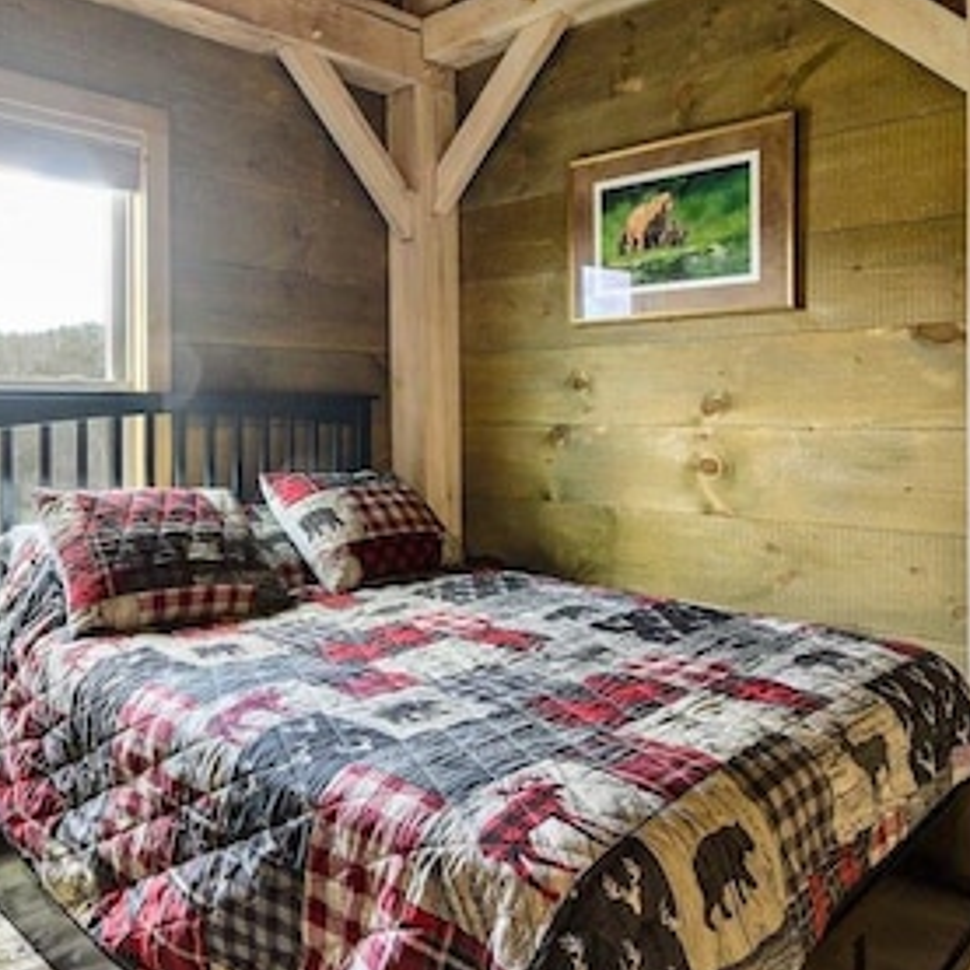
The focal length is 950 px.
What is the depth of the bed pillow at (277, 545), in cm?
267.0
